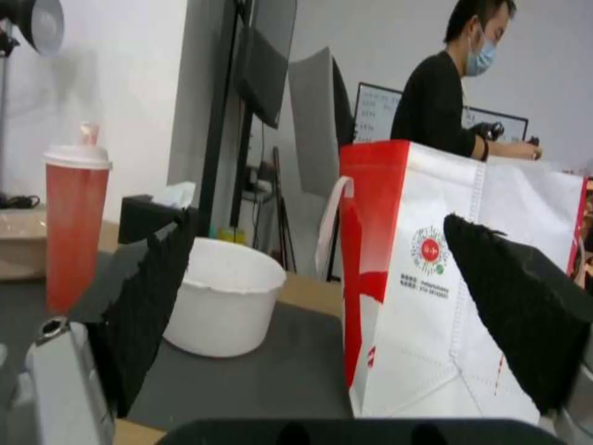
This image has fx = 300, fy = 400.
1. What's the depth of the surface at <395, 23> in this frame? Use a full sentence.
In this image, the depth of the surface at <395, 23> is roughly 9.9 ft.
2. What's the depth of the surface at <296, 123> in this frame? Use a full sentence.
In this image, the depth of the surface at <296, 123> is roughly 7.0 ft.
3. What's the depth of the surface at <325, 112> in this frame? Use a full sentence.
In this image, the depth of the surface at <325, 112> is roughly 5.9 ft.
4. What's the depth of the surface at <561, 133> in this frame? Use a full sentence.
In this image, the depth of the surface at <561, 133> is roughly 9.7 ft.
